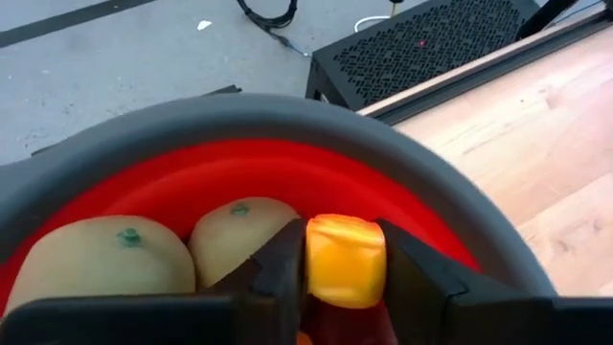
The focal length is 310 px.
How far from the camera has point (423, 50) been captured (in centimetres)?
71.0

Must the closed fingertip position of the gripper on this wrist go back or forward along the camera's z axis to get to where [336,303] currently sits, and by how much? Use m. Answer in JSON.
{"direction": "back", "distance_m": 0.020}

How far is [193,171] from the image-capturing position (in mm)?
117

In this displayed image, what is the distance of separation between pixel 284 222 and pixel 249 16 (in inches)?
57.55

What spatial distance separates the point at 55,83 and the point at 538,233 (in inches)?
62.37

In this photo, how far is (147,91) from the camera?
1.23m

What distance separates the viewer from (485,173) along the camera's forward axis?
1.133 ft

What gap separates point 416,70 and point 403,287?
2.308ft

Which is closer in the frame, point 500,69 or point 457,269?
point 457,269

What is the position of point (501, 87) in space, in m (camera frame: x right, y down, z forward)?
(0.236, -0.108, 0.377)

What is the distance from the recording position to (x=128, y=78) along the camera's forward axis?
4.075 feet

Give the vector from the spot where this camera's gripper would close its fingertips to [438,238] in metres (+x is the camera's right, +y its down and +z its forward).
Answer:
(0.039, 0.005, 0.008)

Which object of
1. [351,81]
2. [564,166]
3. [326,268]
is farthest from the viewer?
[351,81]

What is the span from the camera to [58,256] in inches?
3.21

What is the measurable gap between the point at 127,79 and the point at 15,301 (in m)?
1.40

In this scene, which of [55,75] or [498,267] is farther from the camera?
[55,75]

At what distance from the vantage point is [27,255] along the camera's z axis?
8.5 centimetres

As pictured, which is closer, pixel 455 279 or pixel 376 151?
pixel 455 279

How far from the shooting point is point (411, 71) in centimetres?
69.2

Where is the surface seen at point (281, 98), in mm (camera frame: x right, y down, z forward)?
(-9, -26, 103)

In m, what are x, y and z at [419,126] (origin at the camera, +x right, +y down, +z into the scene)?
(0.125, -0.055, 0.351)

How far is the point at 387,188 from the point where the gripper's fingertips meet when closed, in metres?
0.03

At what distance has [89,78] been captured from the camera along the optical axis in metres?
1.23

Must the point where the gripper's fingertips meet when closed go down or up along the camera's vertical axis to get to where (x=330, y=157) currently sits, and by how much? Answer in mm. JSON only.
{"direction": "up", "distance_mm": 26}

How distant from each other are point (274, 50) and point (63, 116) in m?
0.87

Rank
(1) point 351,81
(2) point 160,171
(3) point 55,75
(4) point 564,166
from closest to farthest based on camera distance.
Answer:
1. (2) point 160,171
2. (4) point 564,166
3. (1) point 351,81
4. (3) point 55,75

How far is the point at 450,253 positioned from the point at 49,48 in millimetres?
1677
